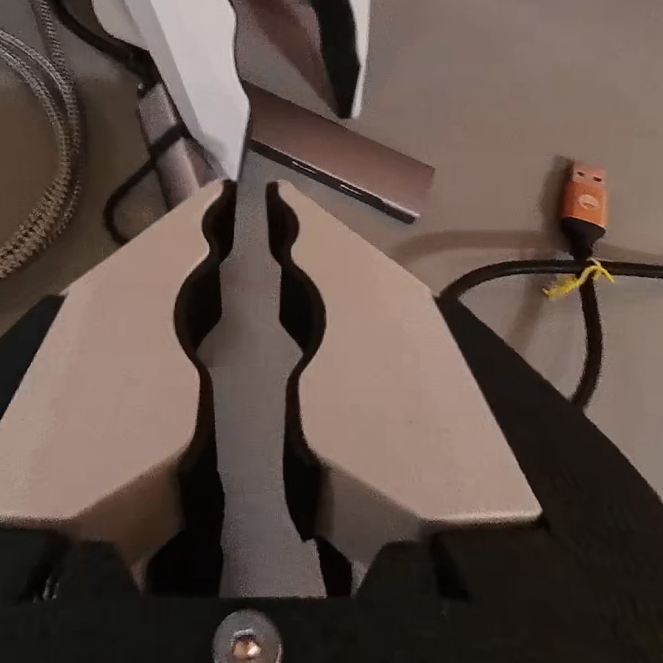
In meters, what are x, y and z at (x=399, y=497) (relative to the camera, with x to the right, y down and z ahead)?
(0.007, 0.018, 0.071)

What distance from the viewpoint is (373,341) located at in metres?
0.090

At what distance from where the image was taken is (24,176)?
0.556 ft

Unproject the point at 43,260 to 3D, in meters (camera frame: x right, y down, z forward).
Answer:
(-0.085, -0.021, 0.164)

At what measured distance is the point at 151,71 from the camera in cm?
18.1

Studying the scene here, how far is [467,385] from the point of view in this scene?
0.085 meters

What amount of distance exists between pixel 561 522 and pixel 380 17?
0.222 m

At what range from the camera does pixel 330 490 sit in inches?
2.93

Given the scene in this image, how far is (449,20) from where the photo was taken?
244 mm

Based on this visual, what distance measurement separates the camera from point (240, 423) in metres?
0.169

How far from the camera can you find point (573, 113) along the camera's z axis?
9.65 inches

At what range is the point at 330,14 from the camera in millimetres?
181

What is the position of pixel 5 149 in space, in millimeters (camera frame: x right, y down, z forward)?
(-104, -58, 170)
